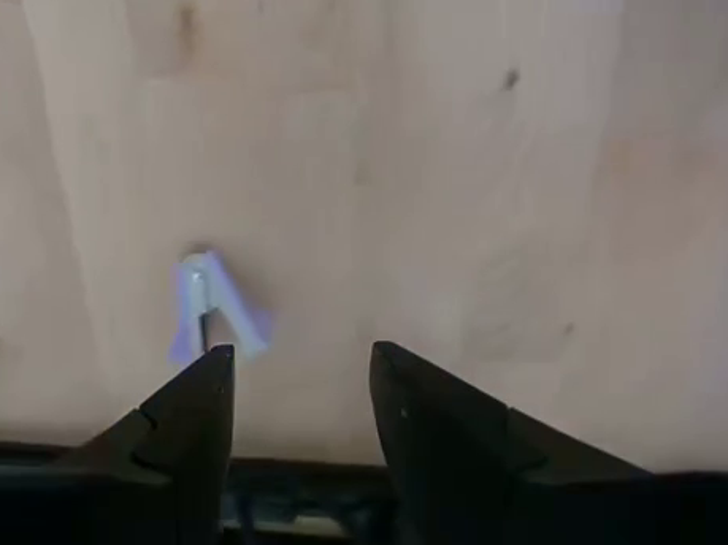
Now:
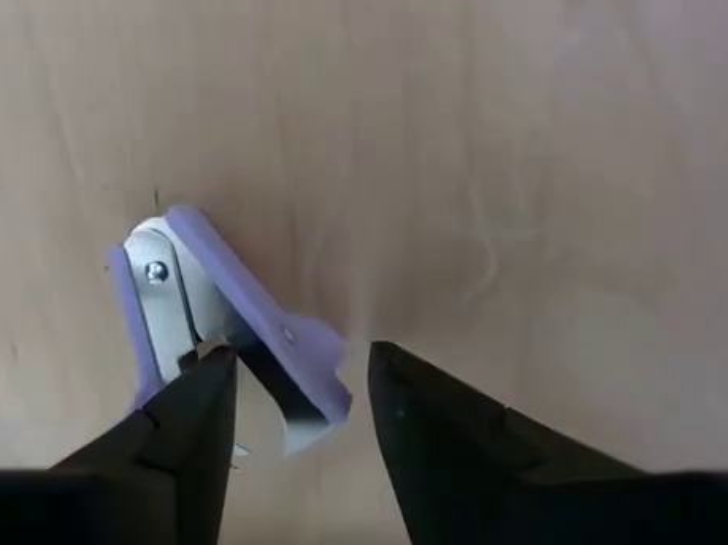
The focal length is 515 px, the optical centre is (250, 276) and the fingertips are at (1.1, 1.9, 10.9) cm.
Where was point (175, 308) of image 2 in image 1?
[203, 292]
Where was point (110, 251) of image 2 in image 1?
[171, 264]
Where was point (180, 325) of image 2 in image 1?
[202, 301]
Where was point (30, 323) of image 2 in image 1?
[123, 297]
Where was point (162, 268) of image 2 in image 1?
[198, 275]
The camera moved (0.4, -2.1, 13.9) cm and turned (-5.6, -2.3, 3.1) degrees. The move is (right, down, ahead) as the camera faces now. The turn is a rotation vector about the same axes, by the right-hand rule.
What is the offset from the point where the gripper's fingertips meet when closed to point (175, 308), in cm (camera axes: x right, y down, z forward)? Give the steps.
Same point in image 1: (203, 292)
Lens distortion: small
With the camera's turn undone = (203, 292) rotated by (5.6, 2.3, -3.1) degrees = (223, 244)
Parallax in y = 244 - 308 = -64 px
Pixels from centre = 244 - 276 = -32 px
Depth = (focal length × move down - pixels from centre × move ahead) / parallax = (515 × (-2.1) - (-32) × 13.9) / (-64) = (-1081.5 - (-444.8)) / (-64) = -636.7 / (-64) = 9.9 cm
Right of the camera = (x - centre x) × depth / focal length = (175 - 250) × 9.9 / 515 = -1.4 cm
Down from the camera = (y - centre y) × depth / focal length = (308 - 276) × 9.9 / 515 = 0.6 cm
Offset = (right, down, depth) - fingertips = (-1.4, 0.6, 9.9) - (1.1, 1.9, 10.9) = (-2.5, -1.3, -1.0) cm
Would the fingertips close on that exact spot? maybe
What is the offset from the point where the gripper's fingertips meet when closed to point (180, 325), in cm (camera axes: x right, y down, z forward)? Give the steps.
Same point in image 1: (202, 301)
Lens distortion: small
With the camera's turn undone = (202, 301) rotated by (5.6, 2.3, -3.1) degrees = (223, 253)
Parallax in y = 253 - 325 = -72 px
Pixels from centre = 253 - 276 = -23 px
Depth = (focal length × move down - pixels from centre × move ahead) / parallax = (515 × (-2.1) - (-23) × 13.9) / (-72) = (-1081.5 - (-319.7)) / (-72) = -761.8 / (-72) = 10.6 cm
Right of the camera = (x - centre x) × depth / focal length = (180 - 250) × 10.6 / 515 = -1.4 cm
Down from the camera = (y - centre y) × depth / focal length = (325 - 276) × 10.6 / 515 = 1.0 cm
Offset = (right, down, depth) - fingertips = (-1.4, 1.0, 10.6) - (1.1, 1.9, 10.9) = (-2.5, -0.9, -0.3) cm
Would the fingertips close on that exact spot? maybe
